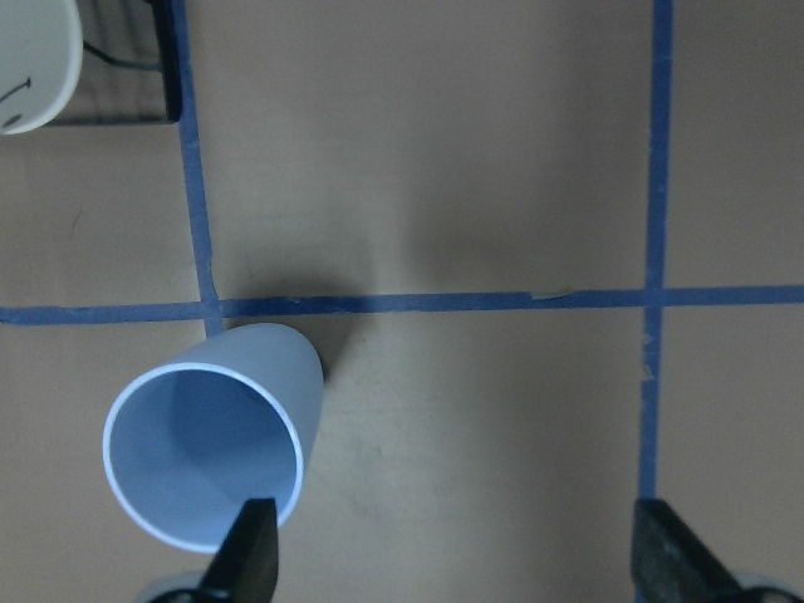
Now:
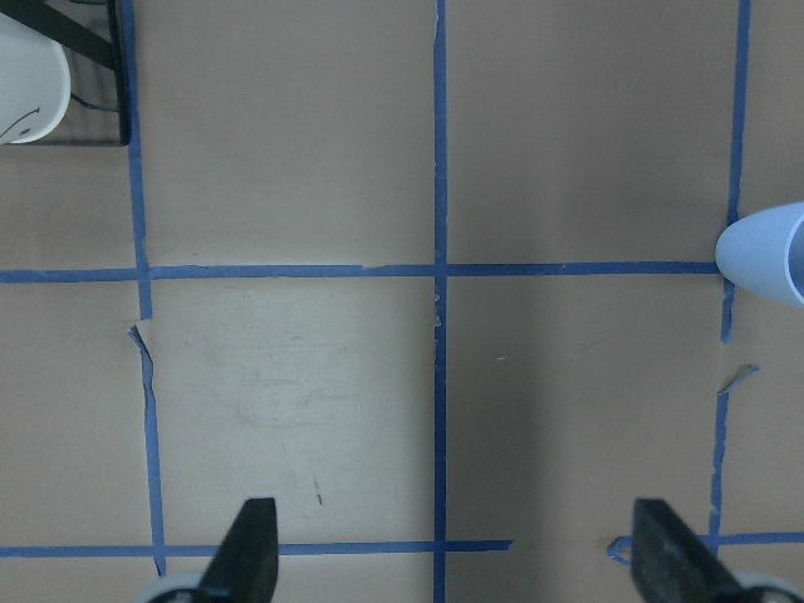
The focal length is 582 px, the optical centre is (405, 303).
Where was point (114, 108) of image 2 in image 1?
[155, 65]
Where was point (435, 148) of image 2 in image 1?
[653, 108]
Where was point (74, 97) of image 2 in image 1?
[94, 51]
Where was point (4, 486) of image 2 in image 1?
[47, 586]
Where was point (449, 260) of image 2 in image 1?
[667, 282]
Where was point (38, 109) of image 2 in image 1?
[29, 82]
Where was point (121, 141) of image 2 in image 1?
[168, 115]
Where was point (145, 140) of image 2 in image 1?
[203, 113]
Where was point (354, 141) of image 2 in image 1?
[524, 100]
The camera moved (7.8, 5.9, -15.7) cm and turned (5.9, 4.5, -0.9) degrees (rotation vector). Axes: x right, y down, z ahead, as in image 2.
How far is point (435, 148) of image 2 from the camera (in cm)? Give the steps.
Match in image 1: (653, 108)
Lens distortion: small
Without the rotation = (653, 108) rotated by (-5.9, -4.5, 0.9) degrees = (597, 181)
Disparity in x = 597 - 435 = 162 px
Pixels from centre = 597 - 405 = 192 px
Depth = (focal length * move right - pixels from centre * move ahead) / disparity = (582 * 7.8 - 192 * (-15.7)) / 162 = (4539.6 - (-3014.4)) / 162 = 7554 / 162 = 46.6 cm
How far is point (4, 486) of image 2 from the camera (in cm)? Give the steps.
Match in image 1: (47, 586)
Lens distortion: small
Without the rotation = (47, 586) rotated by (-5.9, -4.5, 0.9) degrees = (-49, 677)
Disparity in y = 677 - 486 = 191 px
Pixels from centre = 677 - 303 = 374 px
Depth = (focal length * move down - pixels from centre * move ahead) / disparity = (582 * 5.9 - 374 * (-15.7)) / 191 = (3433.8 - (-5871.8)) / 191 = 9305.6 / 191 = 48.7 cm
